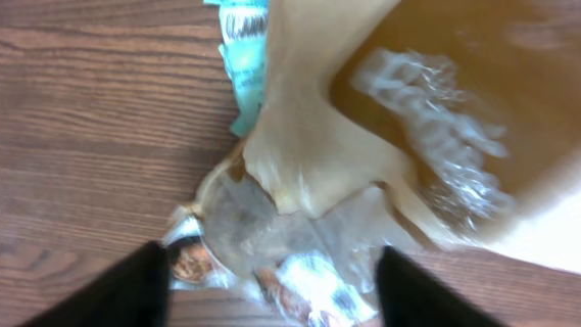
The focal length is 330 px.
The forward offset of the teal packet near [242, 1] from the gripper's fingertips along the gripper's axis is 12.3 cm.
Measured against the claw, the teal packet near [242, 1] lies left.
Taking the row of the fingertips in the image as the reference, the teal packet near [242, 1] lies above it.
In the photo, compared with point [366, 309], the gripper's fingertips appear higher.
